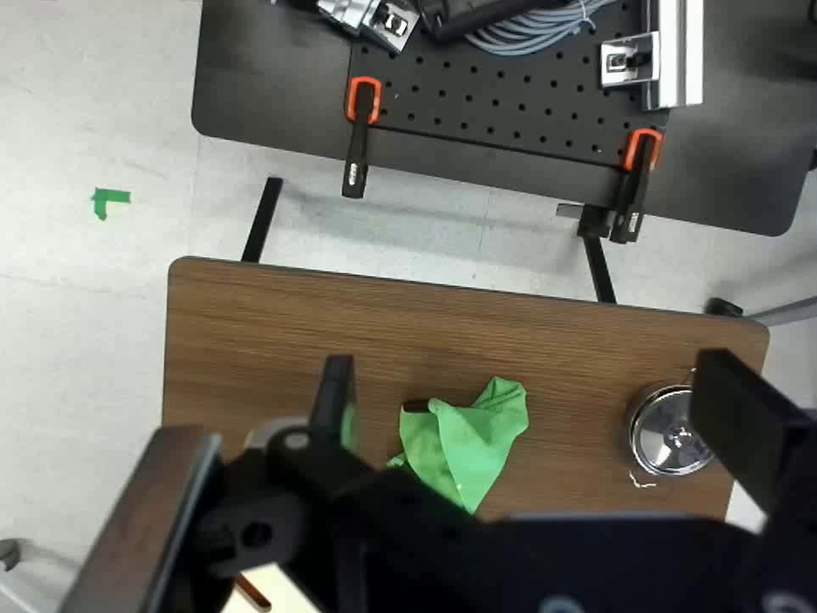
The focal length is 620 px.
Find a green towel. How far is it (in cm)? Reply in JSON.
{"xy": [477, 438], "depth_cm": 64.5}
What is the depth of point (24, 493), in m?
1.472
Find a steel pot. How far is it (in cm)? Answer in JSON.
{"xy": [668, 434], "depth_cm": 66.7}
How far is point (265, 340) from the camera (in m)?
0.644
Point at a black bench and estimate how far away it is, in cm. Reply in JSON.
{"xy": [737, 161], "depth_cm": 62.6}
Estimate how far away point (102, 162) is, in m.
1.329
